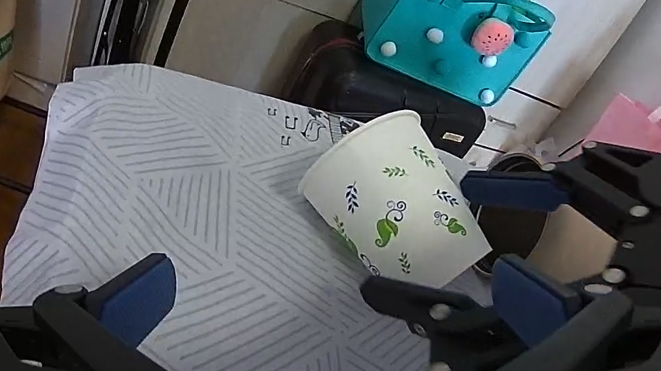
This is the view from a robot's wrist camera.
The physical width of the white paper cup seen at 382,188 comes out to 81 mm.
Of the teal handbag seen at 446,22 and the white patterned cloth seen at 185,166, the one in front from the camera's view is the white patterned cloth.
